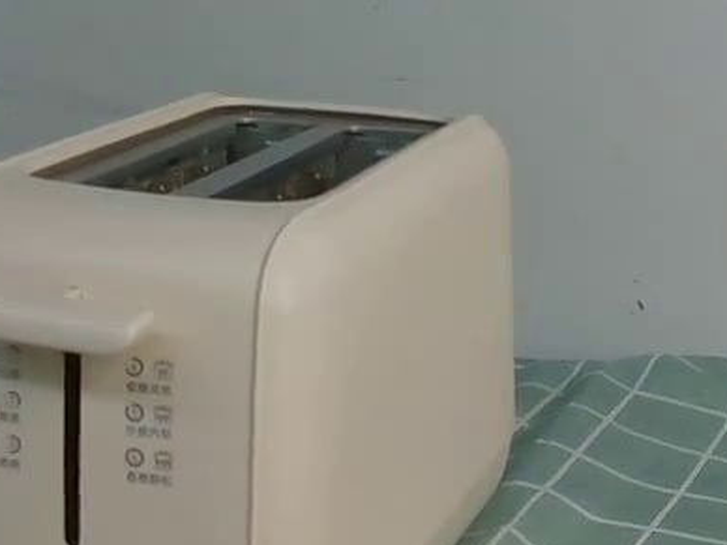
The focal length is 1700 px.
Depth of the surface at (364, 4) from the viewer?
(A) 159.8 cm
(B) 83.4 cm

B

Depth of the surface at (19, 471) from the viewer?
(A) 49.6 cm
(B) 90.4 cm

A

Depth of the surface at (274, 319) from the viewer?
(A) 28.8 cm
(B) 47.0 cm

B

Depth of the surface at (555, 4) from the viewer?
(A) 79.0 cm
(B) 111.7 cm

A

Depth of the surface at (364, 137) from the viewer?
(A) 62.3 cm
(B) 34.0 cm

A

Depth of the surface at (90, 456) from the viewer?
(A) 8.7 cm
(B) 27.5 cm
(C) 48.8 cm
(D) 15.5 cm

C

